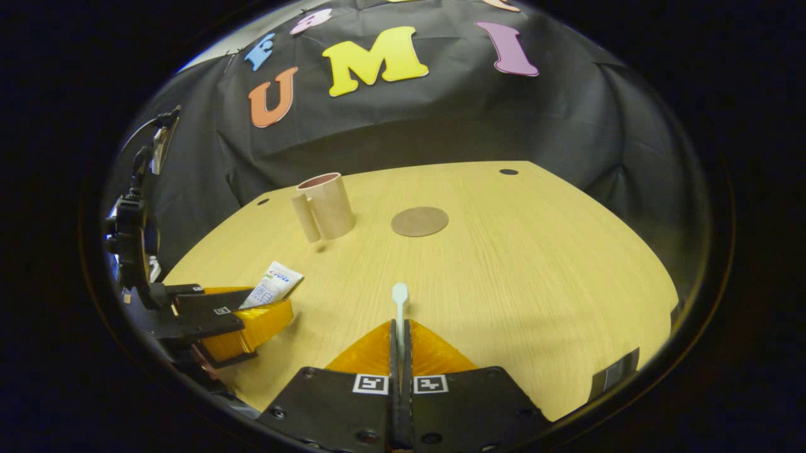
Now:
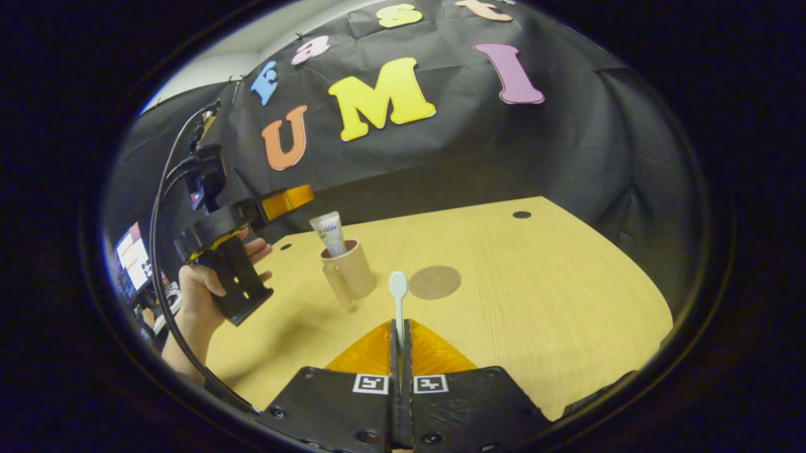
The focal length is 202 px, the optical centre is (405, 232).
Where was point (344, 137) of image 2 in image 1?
[332, 93]
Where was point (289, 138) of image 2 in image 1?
[276, 96]
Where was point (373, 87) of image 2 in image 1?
[368, 49]
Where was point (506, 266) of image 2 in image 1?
[496, 210]
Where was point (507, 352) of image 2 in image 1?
[508, 293]
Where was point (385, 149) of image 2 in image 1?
[373, 103]
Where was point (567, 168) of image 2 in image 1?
[557, 138]
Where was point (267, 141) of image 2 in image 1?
[253, 102]
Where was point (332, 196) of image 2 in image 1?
[314, 150]
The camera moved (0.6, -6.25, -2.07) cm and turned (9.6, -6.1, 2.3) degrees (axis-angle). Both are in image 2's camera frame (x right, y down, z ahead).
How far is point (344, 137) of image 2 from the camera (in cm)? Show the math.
Same point in image 1: (332, 93)
Lens distortion: too large to triangulate
Depth by eye ≈ 65.9 cm
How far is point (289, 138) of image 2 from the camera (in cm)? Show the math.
Same point in image 1: (276, 96)
Lens distortion: too large to triangulate
Depth by eye ≈ 72.2 cm
